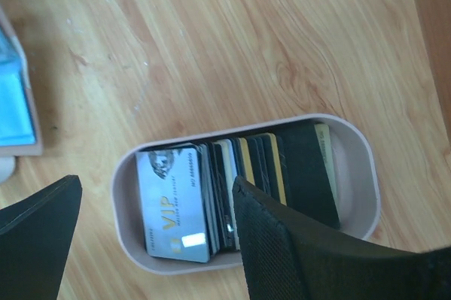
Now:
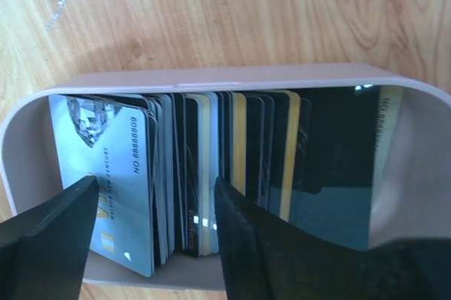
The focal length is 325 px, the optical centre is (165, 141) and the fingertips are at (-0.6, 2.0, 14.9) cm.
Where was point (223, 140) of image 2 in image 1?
[238, 165]
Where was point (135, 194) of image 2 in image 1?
[193, 202]
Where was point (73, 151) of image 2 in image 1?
[151, 185]
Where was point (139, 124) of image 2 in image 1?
[193, 156]
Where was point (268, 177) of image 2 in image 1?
[269, 186]
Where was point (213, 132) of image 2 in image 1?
[232, 161]
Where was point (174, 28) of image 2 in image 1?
[200, 114]
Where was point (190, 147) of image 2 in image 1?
[221, 173]
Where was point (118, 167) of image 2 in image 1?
[181, 186]
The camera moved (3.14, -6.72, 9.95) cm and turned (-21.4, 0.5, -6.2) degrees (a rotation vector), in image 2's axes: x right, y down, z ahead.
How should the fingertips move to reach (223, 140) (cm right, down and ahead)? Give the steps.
In image 1: (238, 165)
Lens distortion: small
Corrected for the turn = (238, 165) rotated by (21.4, -0.5, 6.2) degrees = (241, 49)
Parallax in y = 49 − 140 = -91 px
Pixels from centre = 49 − 141 = -92 px
Depth = (focal length × move down − pixels from centre × move ahead) ÷ parallax = (325 × (-6.72) − (-92) × 9.95) ÷ (-91) = (-2184 − (-915.4)) ÷ (-91) = -1268.6 ÷ (-91) = 13.9 cm
Right of the camera = (x − centre x) × depth ÷ focal length = (223 − 165) × 13.9 ÷ 325 = 2.5 cm
Down from the camera = (y − centre y) × depth ÷ focal length = (140 − 141) × 13.9 ÷ 325 = 0.0 cm
Offset = (right, down, depth) − fingertips = (2.5, 0.0, 13.9) − (-0.6, 2.0, 14.9) = (3.1, -2.0, -1.0) cm
Would closing now pinch that exact spot? no
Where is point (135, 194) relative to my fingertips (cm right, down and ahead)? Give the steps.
In image 1: (193, 202)
Lens distortion: small
Corrected for the turn = (193, 202) rotated by (21.4, -0.5, 6.2) degrees = (190, 82)
Parallax in y = 82 − 194 = -112 px
Pixels from centre = 82 − 141 = -59 px
Depth = (focal length × move down − pixels from centre × move ahead) ÷ parallax = (325 × (-6.72) − (-59) × 9.95) ÷ (-112) = (-2184 − (-587.05)) ÷ (-112) = -1596.95 ÷ (-112) = 14.3 cm
Right of the camera = (x − centre x) × depth ÷ focal length = (135 − 165) × 14.3 ÷ 325 = -1.3 cm
Down from the camera = (y − centre y) × depth ÷ focal length = (194 − 141) × 14.3 ÷ 325 = 2.3 cm
Offset = (right, down, depth) − fingertips = (-1.3, 2.3, 14.3) − (-0.6, 2.0, 14.9) = (-0.7, 0.3, -0.6) cm
Would closing now pinch that exact spot? yes
